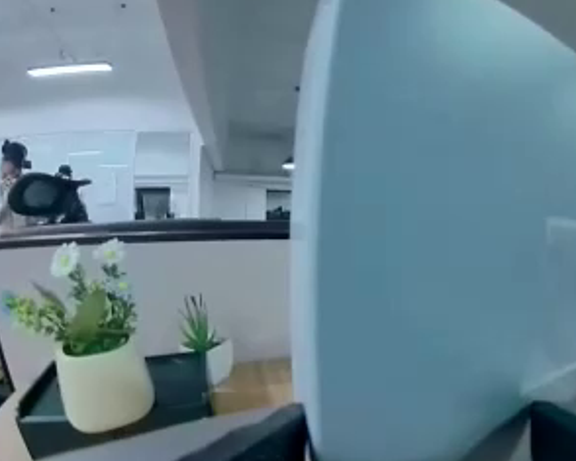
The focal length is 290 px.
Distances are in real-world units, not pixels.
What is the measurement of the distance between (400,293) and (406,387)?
0.024 meters

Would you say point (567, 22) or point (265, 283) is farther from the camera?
point (567, 22)

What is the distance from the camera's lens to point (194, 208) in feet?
16.299

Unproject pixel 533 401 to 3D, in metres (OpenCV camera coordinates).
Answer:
(0.072, 0.055, 0.060)

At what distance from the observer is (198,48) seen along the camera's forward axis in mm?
2083

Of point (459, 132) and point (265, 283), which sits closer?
point (459, 132)

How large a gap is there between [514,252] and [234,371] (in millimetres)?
547

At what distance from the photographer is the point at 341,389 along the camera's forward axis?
0.191 ft

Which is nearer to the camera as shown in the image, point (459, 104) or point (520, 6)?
point (459, 104)

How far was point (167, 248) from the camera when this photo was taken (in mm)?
533

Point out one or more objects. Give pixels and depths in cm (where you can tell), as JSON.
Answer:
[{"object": "blue folder", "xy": [455, 257], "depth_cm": 5.7}, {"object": "plant", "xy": [93, 342]}]

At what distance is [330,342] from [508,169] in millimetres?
58

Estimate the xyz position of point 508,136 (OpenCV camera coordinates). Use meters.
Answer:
(0.050, -0.025, 0.056)

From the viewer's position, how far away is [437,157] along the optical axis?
0.183 feet

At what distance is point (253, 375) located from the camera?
19.82 inches

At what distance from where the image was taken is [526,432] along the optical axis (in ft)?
0.201

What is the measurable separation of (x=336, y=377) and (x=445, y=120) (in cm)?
6.0

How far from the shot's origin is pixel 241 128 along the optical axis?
523.9 centimetres
